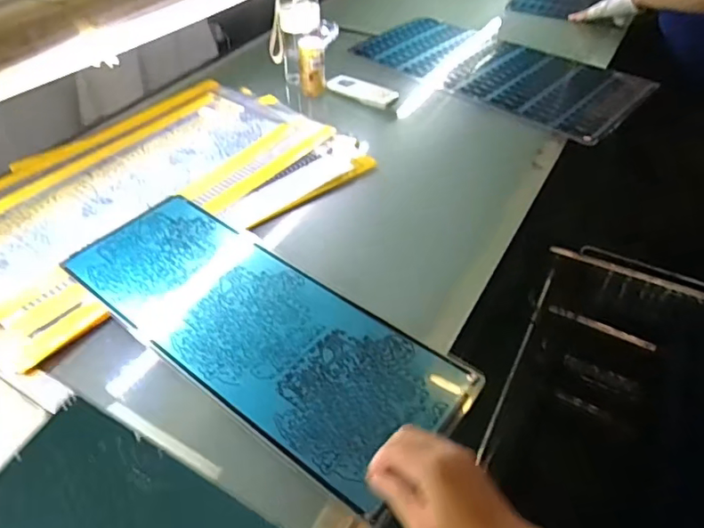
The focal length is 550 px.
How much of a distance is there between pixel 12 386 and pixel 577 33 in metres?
1.38

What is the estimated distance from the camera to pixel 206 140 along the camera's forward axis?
961mm

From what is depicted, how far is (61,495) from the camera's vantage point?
1.320ft

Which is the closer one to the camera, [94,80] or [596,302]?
[596,302]

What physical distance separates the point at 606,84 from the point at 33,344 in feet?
3.67

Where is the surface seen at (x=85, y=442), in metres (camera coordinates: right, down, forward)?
(-0.208, 0.139, 0.424)

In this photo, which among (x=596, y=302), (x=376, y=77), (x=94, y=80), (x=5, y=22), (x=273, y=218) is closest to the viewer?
(x=5, y=22)

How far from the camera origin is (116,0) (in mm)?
679

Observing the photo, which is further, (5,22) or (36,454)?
(5,22)

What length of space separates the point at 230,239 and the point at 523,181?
46.4 centimetres

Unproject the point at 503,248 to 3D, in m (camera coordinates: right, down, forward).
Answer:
(0.210, -0.022, 0.772)

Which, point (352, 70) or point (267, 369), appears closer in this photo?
point (267, 369)

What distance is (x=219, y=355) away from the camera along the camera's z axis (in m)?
0.64

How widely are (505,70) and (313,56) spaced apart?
0.40 meters

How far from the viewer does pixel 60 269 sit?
730 millimetres

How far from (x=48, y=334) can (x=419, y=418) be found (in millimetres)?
450

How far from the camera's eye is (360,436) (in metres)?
0.58

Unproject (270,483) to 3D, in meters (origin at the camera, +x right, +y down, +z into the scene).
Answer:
(-0.082, 0.219, 0.551)

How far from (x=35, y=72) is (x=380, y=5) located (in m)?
1.74

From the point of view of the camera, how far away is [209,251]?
2.509 ft

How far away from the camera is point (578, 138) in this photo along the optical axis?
3.112 feet

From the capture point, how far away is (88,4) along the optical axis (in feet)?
2.17

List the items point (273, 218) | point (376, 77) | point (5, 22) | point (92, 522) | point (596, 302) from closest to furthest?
point (92, 522)
point (5, 22)
point (273, 218)
point (596, 302)
point (376, 77)
